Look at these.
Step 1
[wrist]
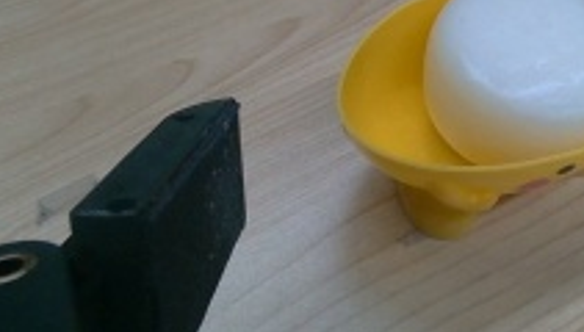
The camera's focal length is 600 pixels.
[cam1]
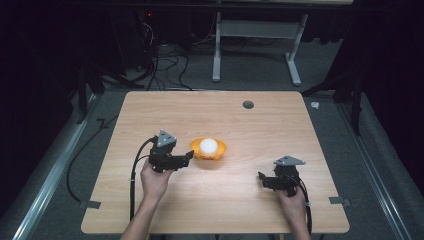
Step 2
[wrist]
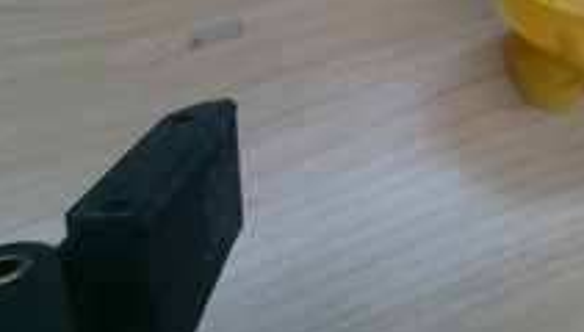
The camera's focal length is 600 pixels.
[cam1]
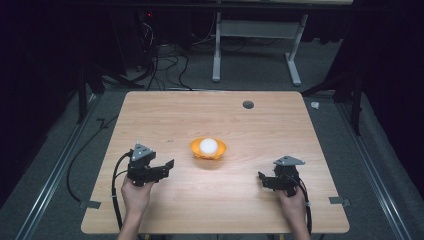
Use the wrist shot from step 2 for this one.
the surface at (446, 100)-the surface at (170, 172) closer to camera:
the surface at (170, 172)
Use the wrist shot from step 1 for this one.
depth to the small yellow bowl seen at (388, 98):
198 mm
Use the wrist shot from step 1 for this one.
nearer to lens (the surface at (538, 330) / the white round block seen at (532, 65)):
the white round block seen at (532, 65)
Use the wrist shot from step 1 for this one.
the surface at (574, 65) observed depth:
164 mm
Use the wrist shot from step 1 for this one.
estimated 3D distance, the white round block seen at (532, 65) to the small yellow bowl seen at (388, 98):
50 mm
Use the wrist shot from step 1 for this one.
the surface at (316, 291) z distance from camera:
203 mm
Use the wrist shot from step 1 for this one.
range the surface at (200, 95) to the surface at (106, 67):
43 mm
